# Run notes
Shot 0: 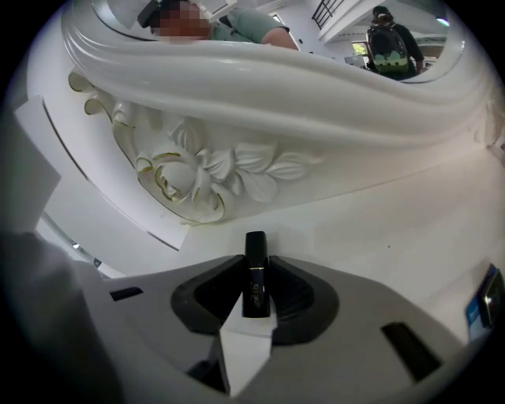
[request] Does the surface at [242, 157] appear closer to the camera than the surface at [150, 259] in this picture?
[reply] Yes.
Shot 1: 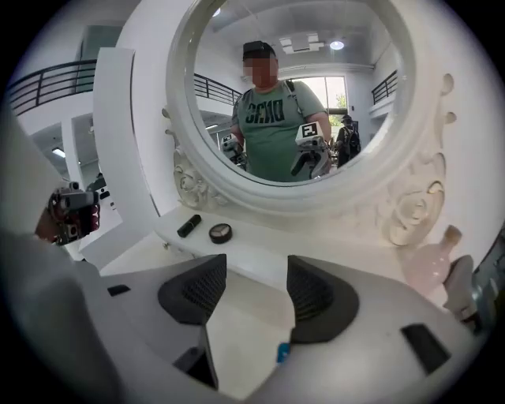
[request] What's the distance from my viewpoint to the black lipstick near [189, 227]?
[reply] About 273 mm.
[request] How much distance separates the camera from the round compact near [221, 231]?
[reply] About 244 mm.
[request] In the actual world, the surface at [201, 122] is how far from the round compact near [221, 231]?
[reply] About 276 mm.
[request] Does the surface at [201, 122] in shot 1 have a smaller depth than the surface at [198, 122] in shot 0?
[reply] No.
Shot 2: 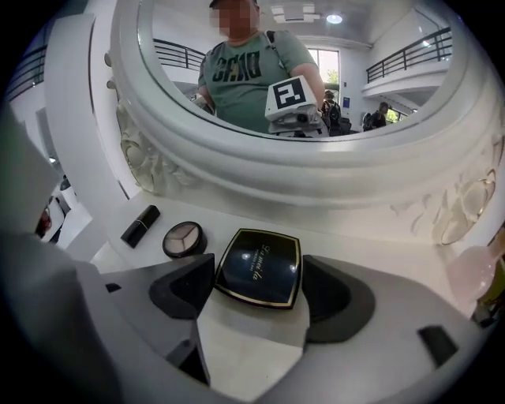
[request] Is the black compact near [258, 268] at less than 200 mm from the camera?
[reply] Yes.
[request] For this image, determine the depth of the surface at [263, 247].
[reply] About 103 mm.
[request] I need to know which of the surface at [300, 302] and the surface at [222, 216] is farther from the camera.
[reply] The surface at [222, 216].
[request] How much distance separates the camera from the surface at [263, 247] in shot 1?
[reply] About 221 mm.
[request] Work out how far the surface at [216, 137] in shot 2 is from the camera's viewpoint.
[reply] About 92 mm.
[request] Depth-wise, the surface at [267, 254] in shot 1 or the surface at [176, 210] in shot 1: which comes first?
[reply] The surface at [267, 254] in shot 1.
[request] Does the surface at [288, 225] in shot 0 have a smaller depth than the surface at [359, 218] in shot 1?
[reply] Yes.
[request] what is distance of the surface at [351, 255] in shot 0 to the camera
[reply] About 77 mm.
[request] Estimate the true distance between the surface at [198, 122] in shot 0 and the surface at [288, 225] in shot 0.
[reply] About 128 mm.
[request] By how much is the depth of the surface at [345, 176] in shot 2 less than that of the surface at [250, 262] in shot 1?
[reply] 123 mm.
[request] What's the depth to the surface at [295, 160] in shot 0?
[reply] About 92 mm.
